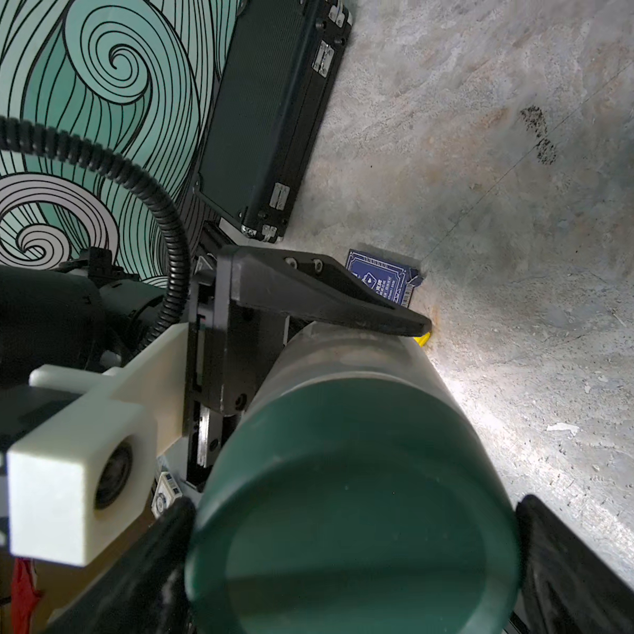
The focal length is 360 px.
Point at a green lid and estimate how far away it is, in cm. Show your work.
Position in the image: (356, 529)
Edges: (199, 506), (510, 506)
Apparent span = 510 - 199 = 311 px
Actual span ≈ 7.0 cm
Distance = focal length · actual span / apparent span = 360 · 7.0 / 311 = 8.1 cm
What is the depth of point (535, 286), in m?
0.303
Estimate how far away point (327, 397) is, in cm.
8.7
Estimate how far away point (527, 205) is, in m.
0.312
